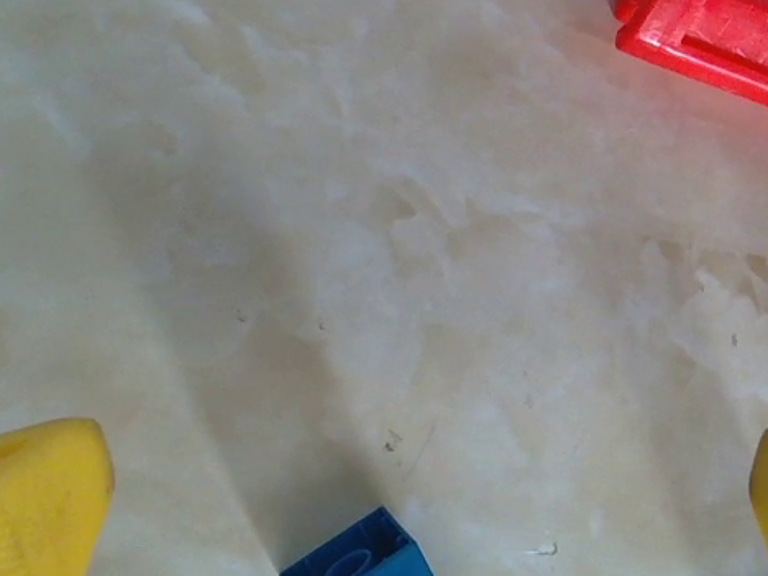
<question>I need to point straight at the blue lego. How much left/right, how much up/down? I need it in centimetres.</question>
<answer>left: 1.3 cm; down: 6.5 cm</answer>
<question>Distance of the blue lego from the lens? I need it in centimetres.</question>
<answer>14.8 cm</answer>
